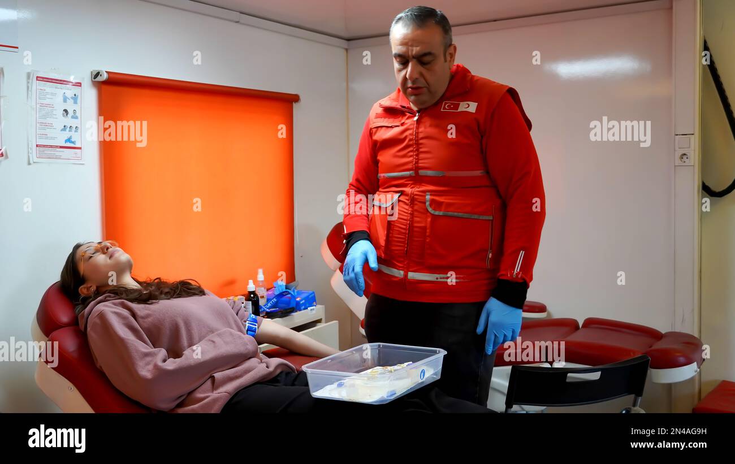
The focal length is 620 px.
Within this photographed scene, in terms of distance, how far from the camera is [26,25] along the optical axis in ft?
8.10

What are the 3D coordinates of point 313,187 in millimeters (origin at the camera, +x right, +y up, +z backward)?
(-330, 269, -3816)

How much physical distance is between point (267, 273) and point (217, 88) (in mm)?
1053

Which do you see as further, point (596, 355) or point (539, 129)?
point (539, 129)

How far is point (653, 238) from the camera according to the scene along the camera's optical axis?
3.14 m

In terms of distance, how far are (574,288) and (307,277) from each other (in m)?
1.54

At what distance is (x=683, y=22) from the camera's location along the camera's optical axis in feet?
9.70

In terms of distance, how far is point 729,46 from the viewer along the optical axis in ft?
9.99

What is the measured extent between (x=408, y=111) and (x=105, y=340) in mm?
1218

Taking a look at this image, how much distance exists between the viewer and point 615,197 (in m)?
3.22

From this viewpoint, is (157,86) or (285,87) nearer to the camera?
(157,86)

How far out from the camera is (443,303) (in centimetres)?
168

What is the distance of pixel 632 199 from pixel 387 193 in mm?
1908

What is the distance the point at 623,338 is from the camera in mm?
2836

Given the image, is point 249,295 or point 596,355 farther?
point 249,295

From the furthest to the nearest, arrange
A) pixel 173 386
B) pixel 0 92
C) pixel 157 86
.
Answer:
pixel 157 86 > pixel 0 92 > pixel 173 386

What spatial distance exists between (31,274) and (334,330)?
1535 mm

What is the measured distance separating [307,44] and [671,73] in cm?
199

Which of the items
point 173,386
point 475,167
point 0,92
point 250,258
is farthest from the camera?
point 250,258

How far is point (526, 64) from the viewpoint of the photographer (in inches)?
134

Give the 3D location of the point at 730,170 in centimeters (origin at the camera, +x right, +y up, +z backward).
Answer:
(177, 30, -305)

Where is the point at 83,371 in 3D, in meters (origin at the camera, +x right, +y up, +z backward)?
(-0.92, -0.45, -2.01)
